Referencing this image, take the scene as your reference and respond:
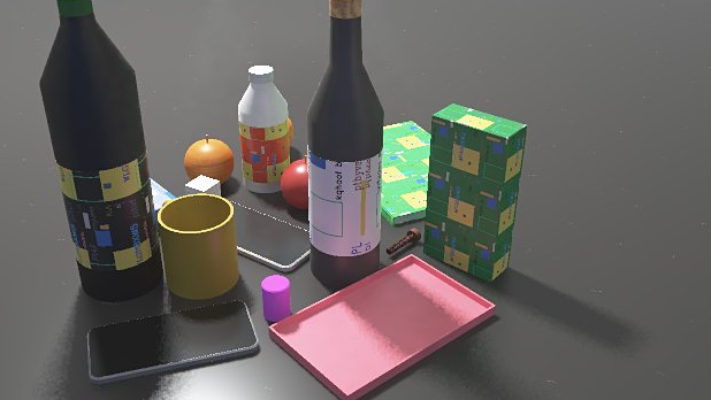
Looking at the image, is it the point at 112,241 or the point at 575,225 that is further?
the point at 575,225

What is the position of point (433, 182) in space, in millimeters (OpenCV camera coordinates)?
(82, -19, 808)

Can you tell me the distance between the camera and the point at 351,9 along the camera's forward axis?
0.675 metres

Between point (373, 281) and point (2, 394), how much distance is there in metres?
0.377

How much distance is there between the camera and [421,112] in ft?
3.936

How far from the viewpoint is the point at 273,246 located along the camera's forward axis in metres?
0.852

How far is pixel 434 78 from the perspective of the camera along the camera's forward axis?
1324 mm

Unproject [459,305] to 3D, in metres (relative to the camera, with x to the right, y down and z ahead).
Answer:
(0.105, 0.107, 0.775)

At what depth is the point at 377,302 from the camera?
0.776 m

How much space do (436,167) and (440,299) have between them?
0.137 m

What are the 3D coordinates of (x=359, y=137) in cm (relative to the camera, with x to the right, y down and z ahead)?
(0.4, -5.9, 71.5)

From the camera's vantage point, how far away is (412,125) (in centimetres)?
112.7

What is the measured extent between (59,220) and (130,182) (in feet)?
0.804

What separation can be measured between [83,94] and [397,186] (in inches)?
17.19

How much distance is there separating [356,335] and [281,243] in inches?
6.80

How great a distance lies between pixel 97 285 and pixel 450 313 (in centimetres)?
36.3

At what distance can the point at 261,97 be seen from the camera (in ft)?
3.009

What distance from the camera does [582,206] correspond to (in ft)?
3.128

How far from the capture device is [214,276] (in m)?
0.771
